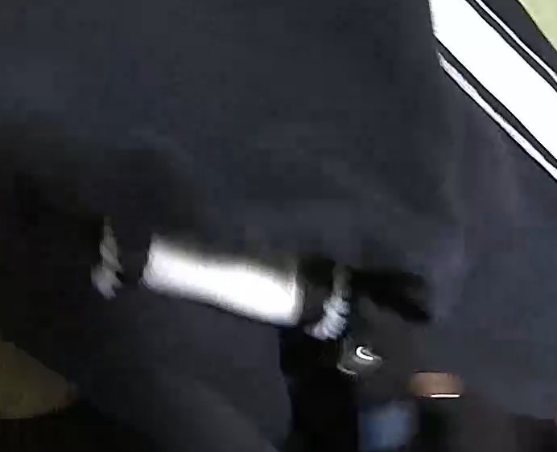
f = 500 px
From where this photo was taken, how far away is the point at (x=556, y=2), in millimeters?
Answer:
343mm.
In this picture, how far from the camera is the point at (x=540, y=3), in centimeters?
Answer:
31.5cm.
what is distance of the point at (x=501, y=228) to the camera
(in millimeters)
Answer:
163mm.
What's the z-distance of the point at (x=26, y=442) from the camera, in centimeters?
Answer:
6.5cm.
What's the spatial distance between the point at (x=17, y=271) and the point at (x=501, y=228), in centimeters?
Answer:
15.0cm.
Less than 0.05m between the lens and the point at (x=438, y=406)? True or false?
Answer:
False.
